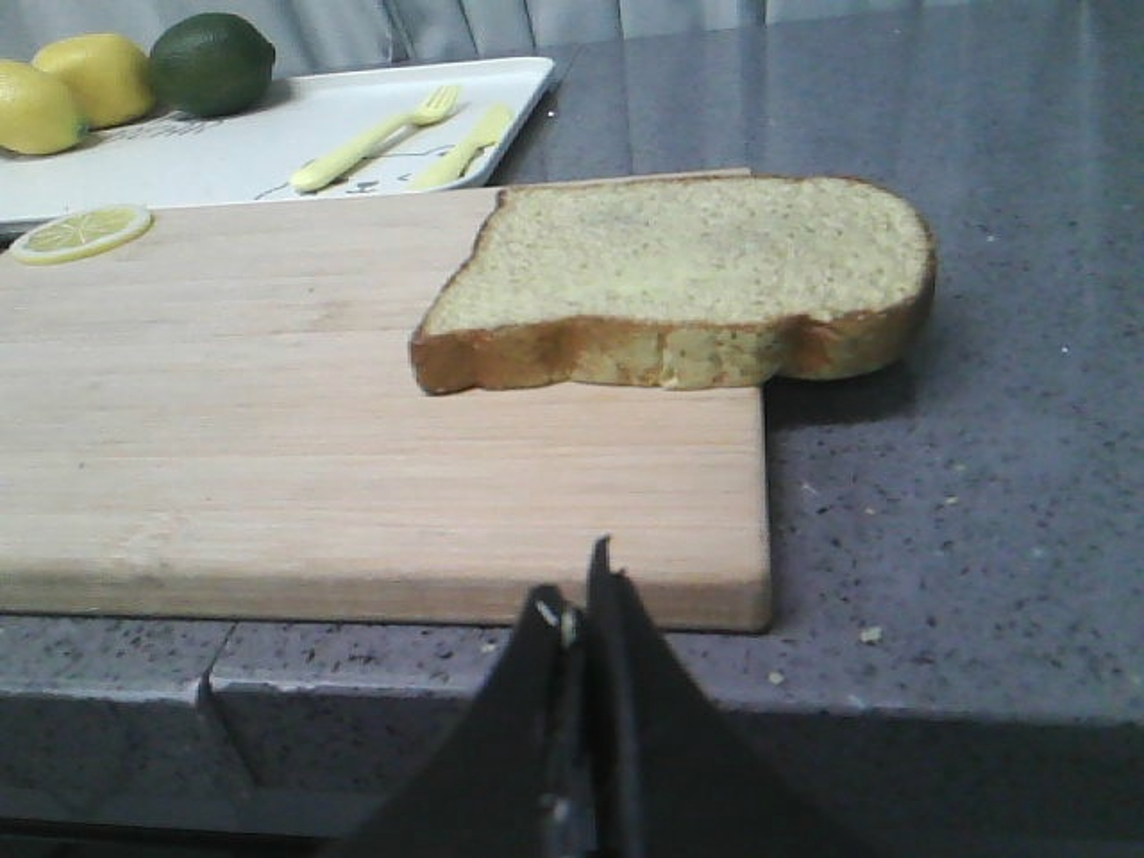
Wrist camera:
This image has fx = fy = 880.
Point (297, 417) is 1.6 cm above the countertop.
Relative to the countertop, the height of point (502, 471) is 1.6 cm.
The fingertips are 5.4 cm off the countertop.
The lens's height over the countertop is 14.4 cm.
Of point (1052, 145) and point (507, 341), point (507, 341) is higher.
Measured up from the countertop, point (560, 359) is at 2.3 cm.
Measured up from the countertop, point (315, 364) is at 1.6 cm.
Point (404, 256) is 1.6 cm above the countertop.
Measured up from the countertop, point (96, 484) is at 1.6 cm.
